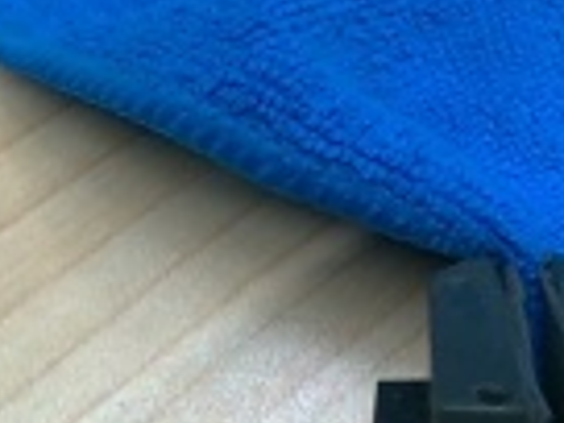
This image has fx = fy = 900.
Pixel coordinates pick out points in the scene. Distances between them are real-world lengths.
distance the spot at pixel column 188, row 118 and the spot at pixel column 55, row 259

~1.3 inches

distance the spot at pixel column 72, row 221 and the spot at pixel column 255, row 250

~1.0 inches

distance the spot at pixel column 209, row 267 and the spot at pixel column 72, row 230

~0.8 inches

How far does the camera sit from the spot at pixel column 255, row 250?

~5.1 inches

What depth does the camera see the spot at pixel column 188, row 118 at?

~4.3 inches

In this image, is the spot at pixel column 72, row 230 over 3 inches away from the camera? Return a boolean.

True

